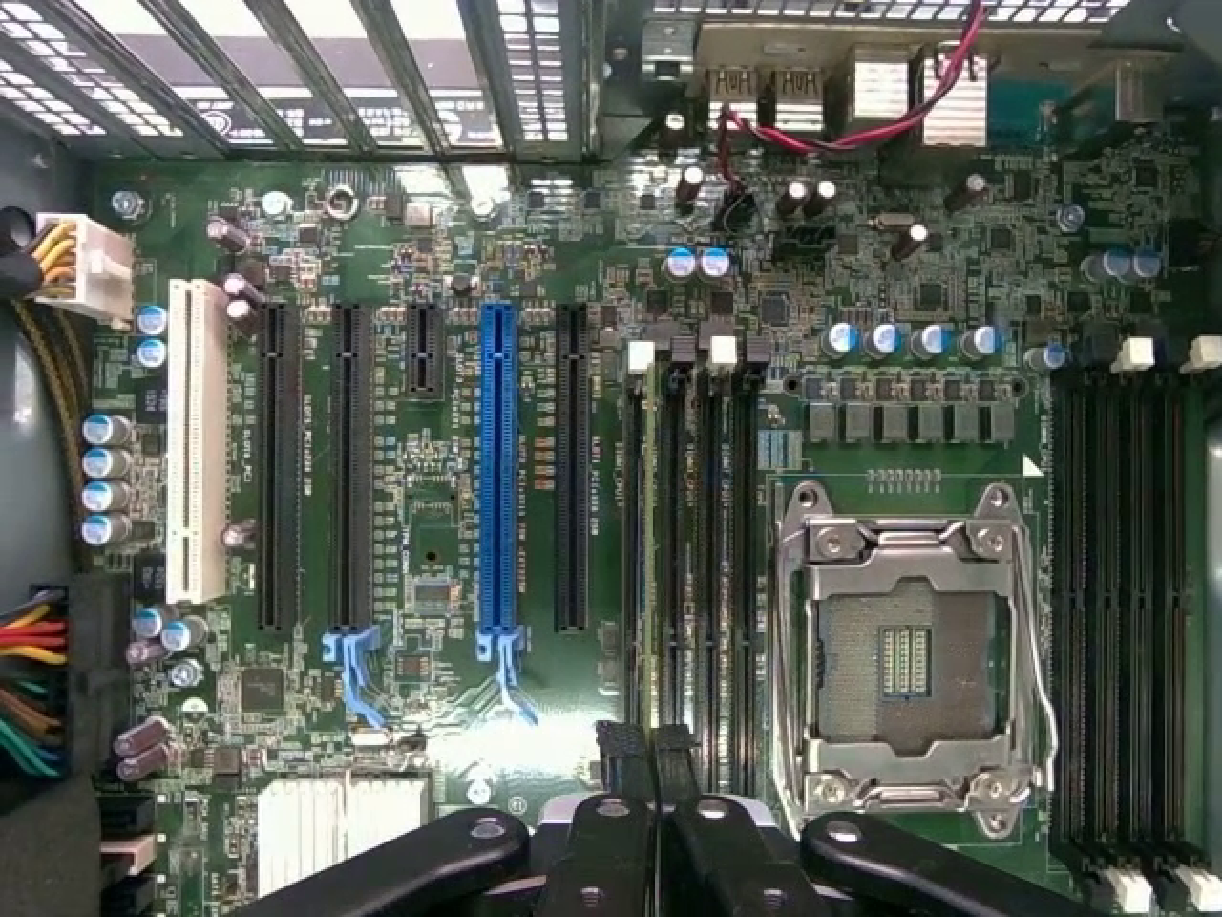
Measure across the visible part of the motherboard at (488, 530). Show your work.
True size ~ 31.6 cm
Opposite edges: (96, 543), (1201, 509)
Size in pixels = sqrt((1201 - 96)**2 + (543 - 509)**2) = 1106 px
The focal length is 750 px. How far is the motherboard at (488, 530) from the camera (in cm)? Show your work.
Distance from the camera = focal length * true size / size in pixels = 750 * 31.6 / 1106 = 21.4 cm
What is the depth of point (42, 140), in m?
0.200
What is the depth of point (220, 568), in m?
0.208
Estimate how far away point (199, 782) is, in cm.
21.1
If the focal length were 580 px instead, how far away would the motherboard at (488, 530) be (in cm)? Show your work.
Distance from the camera = focal length * true size / size in pixels = 580 * 31.6 / 1106 = 16.6 cm
